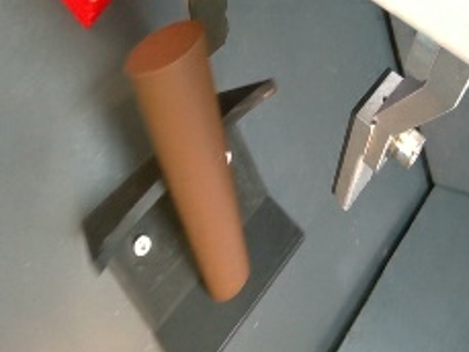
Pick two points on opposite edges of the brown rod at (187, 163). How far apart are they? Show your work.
Actual span ≈ 14.6 cm
Endpoints: (161, 30), (213, 297)
Span in the image = √((213 - 161)² + (297 - 30)²) = 272 px
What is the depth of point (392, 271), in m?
0.356
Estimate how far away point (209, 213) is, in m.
0.172
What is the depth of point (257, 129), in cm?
27.0
